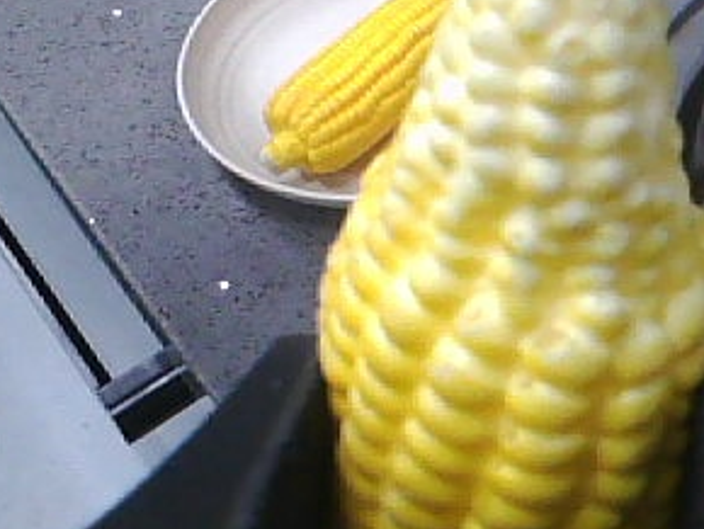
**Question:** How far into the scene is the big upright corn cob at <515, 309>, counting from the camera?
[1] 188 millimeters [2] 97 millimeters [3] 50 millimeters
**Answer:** 2

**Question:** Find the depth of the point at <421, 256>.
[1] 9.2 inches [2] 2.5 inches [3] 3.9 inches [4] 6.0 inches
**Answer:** 3

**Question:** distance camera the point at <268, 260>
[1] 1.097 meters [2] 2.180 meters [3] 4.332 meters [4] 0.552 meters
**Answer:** 4

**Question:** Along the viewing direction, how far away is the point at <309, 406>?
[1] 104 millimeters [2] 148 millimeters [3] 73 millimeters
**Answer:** 1

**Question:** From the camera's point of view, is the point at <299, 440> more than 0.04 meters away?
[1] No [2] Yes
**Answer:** 2

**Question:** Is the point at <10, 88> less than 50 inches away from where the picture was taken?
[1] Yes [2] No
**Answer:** 1

